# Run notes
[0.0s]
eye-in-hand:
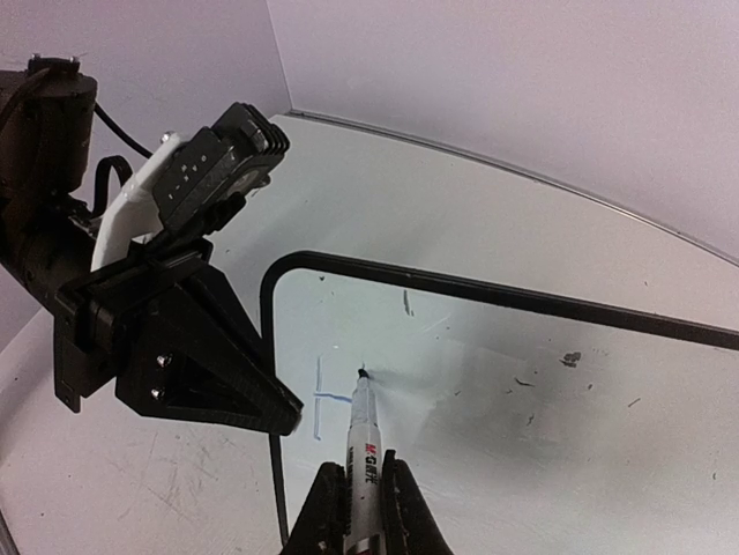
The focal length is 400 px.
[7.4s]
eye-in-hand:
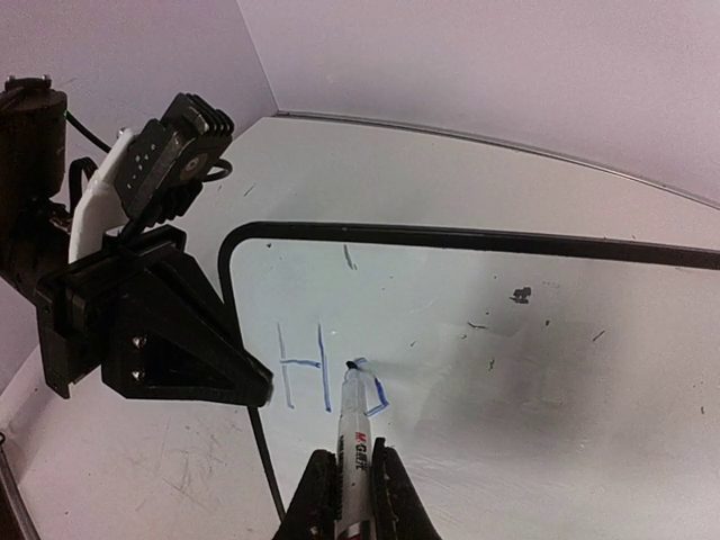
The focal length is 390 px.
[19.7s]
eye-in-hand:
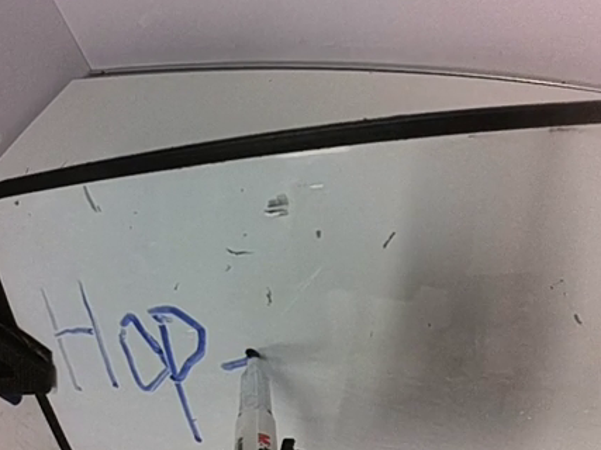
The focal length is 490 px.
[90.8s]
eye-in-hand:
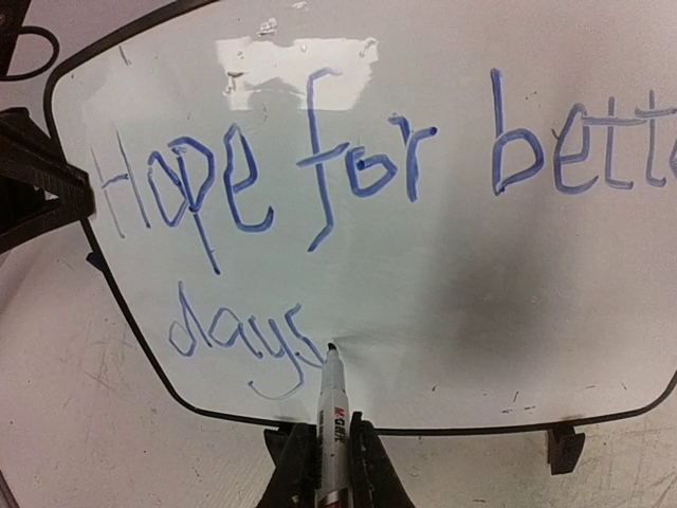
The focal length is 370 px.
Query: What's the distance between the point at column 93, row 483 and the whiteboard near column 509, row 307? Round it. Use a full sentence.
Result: The estimated distance from the whiteboard near column 509, row 307 to the point at column 93, row 483 is 32 centimeters.
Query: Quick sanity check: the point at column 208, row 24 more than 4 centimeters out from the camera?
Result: Yes
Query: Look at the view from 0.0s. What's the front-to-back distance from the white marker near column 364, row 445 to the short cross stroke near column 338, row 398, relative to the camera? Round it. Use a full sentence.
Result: Subtracting the depth of the white marker near column 364, row 445 from that of the short cross stroke near column 338, row 398 gives 5 centimeters.
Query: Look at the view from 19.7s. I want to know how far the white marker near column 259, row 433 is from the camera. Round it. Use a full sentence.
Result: The white marker near column 259, row 433 sits 10 centimeters from the camera.
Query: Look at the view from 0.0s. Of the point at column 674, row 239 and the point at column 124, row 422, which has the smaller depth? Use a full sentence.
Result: Checking the point at column 674, row 239 against the point at column 124, row 422, the one with less depth is the point at column 124, row 422.
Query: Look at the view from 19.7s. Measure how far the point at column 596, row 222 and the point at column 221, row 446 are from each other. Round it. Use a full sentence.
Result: The distance of the point at column 596, row 222 from the point at column 221, row 446 is about 14 centimeters.
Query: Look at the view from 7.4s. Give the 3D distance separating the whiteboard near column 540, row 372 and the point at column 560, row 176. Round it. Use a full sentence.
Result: Going straight from the whiteboard near column 540, row 372 to the point at column 560, row 176 covers 39 centimeters.
